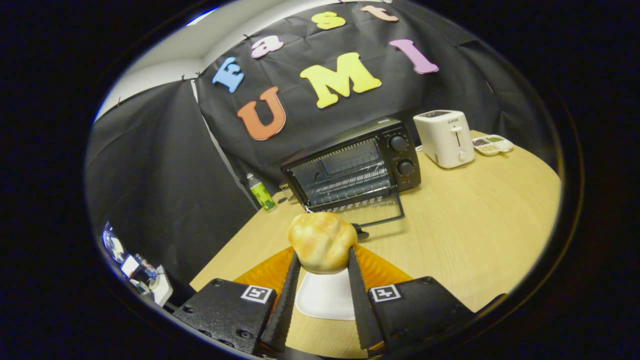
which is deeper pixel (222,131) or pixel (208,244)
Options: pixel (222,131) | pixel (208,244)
pixel (222,131)
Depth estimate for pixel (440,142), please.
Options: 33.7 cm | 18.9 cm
33.7 cm
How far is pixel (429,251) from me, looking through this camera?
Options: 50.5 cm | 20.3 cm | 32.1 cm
20.3 cm
